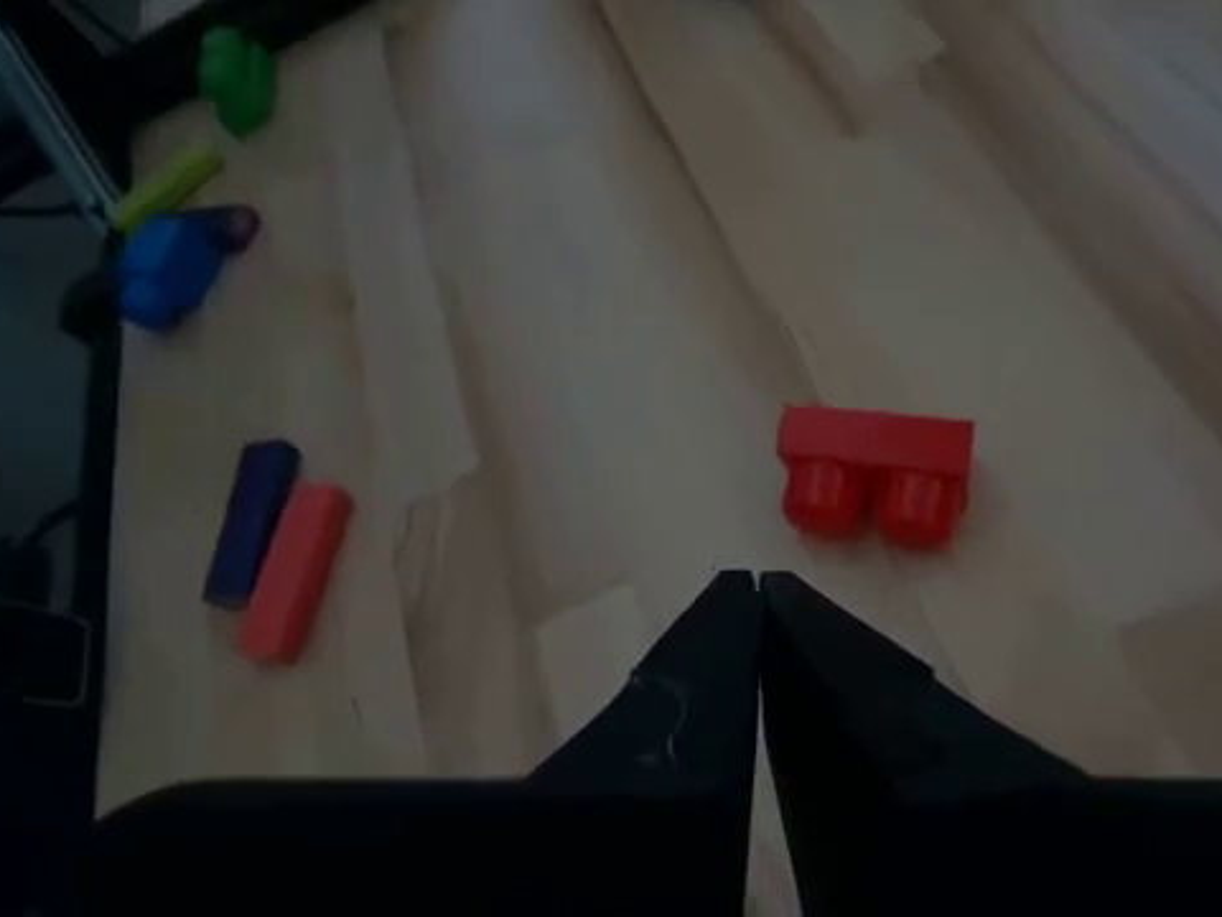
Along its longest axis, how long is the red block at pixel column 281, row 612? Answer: Approximately 7.6 cm.
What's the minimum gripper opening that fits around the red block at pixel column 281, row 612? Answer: Approximately 2.7 cm.
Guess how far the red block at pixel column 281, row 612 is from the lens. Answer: Approximately 33.8 cm.
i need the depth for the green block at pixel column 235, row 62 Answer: Approximately 52.3 cm.
